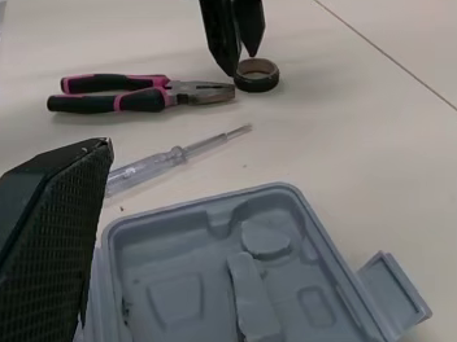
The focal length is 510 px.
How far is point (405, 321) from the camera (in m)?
0.226
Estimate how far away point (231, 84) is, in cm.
43.6
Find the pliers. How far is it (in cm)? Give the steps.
Location: (148, 92)
Opposite edges: (62, 93), (234, 93)
Size in pixels = 234 - 62 = 172 px
Physical size ≈ 15.2 cm
Depth = focal length * physical size / size in pixels = 510 * 15.2 / 172 = 45.1 cm
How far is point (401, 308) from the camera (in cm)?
23.0
